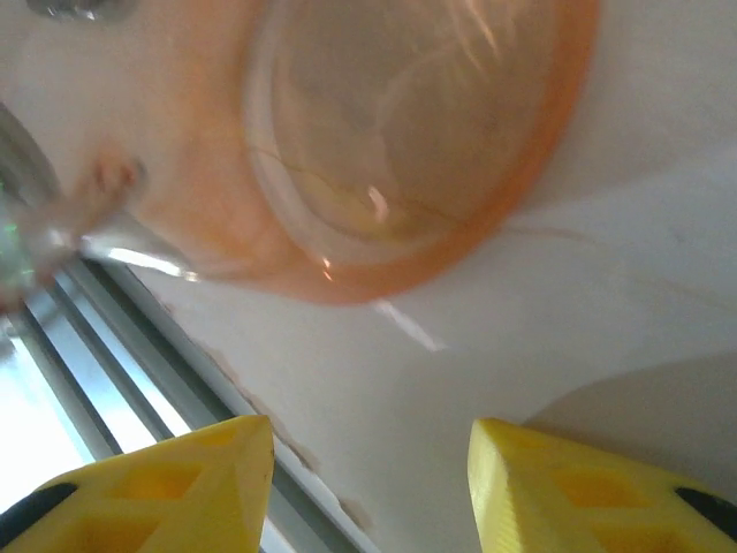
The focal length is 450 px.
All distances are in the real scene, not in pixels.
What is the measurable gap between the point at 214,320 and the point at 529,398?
95mm

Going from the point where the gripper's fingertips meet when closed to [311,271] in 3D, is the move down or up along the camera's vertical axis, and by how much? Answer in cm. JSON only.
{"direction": "up", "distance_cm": 3.5}

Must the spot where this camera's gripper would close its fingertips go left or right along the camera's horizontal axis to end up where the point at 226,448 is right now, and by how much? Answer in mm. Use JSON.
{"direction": "left", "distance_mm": 25}

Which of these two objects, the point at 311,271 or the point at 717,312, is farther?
the point at 311,271

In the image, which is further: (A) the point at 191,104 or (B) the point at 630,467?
(A) the point at 191,104

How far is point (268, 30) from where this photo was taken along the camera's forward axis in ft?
0.41

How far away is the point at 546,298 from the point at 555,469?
3.0 cm

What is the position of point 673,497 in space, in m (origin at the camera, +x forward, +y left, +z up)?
(0.061, -0.042, -0.030)

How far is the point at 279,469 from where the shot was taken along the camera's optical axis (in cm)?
12.5

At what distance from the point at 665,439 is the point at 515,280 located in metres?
0.04

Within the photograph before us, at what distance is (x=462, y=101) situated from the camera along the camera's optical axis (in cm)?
9.2

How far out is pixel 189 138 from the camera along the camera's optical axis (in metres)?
0.14

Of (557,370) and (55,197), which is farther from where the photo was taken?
(55,197)

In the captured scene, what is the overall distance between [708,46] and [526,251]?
0.137 ft

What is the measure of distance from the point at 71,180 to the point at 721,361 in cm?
22.7

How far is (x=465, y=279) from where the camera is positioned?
0.09 metres

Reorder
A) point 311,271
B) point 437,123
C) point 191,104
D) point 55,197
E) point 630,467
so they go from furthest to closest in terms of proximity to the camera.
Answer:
point 55,197
point 191,104
point 311,271
point 437,123
point 630,467

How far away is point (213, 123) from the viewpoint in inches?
5.47

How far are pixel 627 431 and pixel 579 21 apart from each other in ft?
0.23

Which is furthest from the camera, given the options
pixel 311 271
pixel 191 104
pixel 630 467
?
pixel 191 104

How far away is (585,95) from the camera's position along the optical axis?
80mm

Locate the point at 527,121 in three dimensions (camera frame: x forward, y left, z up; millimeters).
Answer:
(84, -30, 29)

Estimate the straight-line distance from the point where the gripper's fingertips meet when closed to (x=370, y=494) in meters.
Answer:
0.02

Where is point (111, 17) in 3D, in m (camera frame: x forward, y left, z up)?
(0.174, 0.099, 0.100)

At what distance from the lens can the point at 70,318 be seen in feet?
0.67

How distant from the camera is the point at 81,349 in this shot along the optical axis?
195 mm

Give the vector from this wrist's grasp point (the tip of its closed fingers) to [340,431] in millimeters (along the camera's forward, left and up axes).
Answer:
(18, 8, -5)
